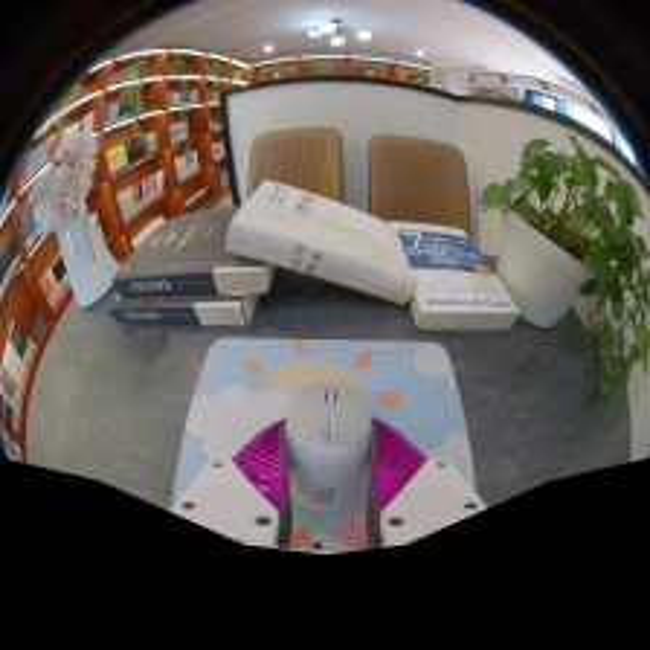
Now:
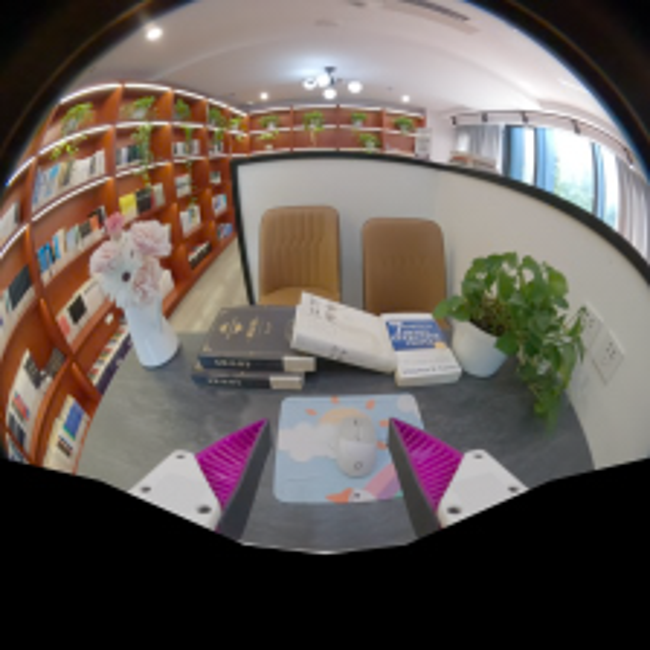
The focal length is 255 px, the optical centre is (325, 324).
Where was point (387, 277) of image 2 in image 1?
[399, 202]
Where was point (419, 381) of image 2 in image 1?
[453, 321]
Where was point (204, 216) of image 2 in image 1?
[202, 161]
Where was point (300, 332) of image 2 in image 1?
[239, 221]
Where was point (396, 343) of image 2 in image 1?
[413, 258]
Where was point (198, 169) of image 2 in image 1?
[196, 117]
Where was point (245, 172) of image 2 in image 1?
[235, 101]
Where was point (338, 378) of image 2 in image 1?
[312, 310]
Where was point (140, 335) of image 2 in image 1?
[75, 266]
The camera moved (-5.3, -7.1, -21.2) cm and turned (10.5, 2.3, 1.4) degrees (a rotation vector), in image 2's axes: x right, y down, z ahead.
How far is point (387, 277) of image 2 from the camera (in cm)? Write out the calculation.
Match in image 1: (399, 202)
Lens distortion: too large to triangulate
Depth by eye: about 105.5 cm
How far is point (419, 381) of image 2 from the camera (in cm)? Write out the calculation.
Match in image 1: (453, 321)
Lens distortion: too large to triangulate
Depth by eye: about 47.2 cm
